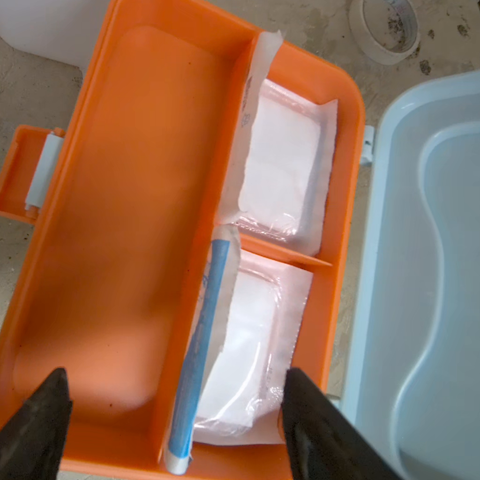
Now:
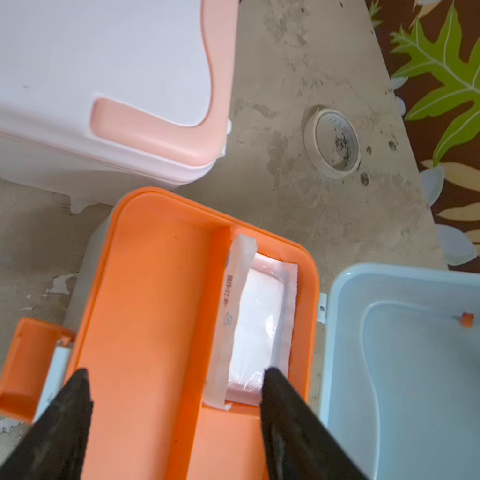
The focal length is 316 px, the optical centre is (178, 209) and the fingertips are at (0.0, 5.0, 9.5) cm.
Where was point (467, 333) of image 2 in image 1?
out of view
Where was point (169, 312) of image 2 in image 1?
[181, 141]
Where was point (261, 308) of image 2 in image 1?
[290, 147]
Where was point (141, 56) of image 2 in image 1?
out of view
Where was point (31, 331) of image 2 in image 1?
[25, 139]
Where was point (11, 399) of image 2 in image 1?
[10, 203]
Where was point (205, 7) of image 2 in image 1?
out of view
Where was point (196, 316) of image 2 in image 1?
[213, 149]
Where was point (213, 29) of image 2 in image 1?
out of view
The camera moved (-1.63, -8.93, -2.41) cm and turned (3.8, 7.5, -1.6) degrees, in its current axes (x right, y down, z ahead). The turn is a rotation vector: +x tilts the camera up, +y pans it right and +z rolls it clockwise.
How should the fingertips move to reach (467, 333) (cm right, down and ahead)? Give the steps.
In image 1: out of view, so can't triangulate
Depth ≈ 20.4 cm
Right of the camera ≈ 18.8 cm
Down from the camera ≈ 7.6 cm
Offset = (right, down, depth) - fingertips = (18.8, 7.6, 20.4) - (0.0, 5.0, 9.5) = (18.8, 2.6, 10.9) cm
Is that point where the fingertips would close? no
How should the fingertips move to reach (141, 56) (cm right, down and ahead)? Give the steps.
In image 1: out of view, so can't triangulate
Depth ≈ 17.3 cm
Right of the camera ≈ -2.0 cm
Down from the camera ≈ -7.8 cm
Offset = (right, down, depth) - fingertips = (-2.0, -7.8, 17.3) - (0.0, 5.0, 9.5) = (-2.0, -12.8, 7.8) cm
Is that point where the fingertips would close? no
